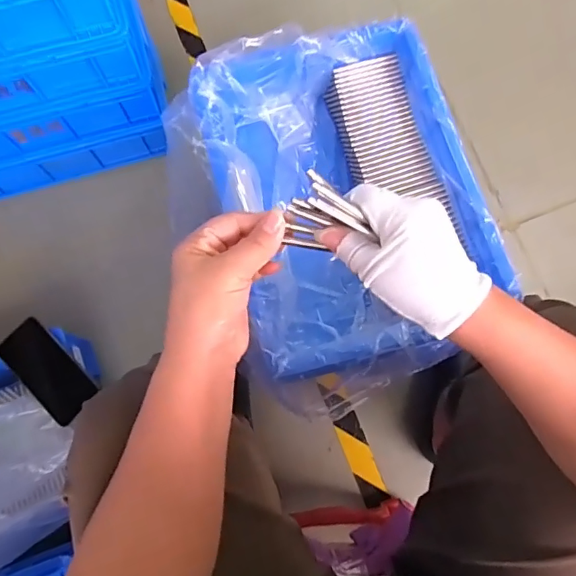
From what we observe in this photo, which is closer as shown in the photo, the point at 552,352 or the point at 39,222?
the point at 552,352

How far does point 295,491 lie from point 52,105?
726mm

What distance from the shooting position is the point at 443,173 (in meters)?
0.62

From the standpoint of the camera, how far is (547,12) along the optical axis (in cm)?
130.1

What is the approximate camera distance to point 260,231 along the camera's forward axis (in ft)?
1.13

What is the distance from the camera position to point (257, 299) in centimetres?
55.8

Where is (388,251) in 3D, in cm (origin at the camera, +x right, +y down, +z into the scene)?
(6.7, -2.4, 32.1)

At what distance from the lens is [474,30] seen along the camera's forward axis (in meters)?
1.54

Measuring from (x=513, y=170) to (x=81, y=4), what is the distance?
135.4 cm

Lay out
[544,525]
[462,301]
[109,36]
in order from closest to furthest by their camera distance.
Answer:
[462,301] < [544,525] < [109,36]

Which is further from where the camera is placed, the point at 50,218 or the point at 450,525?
the point at 50,218

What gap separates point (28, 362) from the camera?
0.71 meters

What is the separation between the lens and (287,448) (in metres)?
0.83

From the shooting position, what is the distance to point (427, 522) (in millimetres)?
496

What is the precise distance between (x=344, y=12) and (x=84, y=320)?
0.83 meters

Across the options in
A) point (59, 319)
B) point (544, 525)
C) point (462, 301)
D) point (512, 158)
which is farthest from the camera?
point (512, 158)

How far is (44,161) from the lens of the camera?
85.2 cm

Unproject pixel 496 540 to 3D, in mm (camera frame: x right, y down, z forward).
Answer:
(181, 219, 423)

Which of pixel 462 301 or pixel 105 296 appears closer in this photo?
pixel 462 301

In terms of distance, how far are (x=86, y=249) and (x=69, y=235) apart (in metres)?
0.04

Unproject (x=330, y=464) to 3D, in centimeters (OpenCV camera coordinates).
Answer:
(7.1, 29.4, 81.6)

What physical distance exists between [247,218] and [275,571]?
282 mm

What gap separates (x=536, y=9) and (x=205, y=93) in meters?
1.18
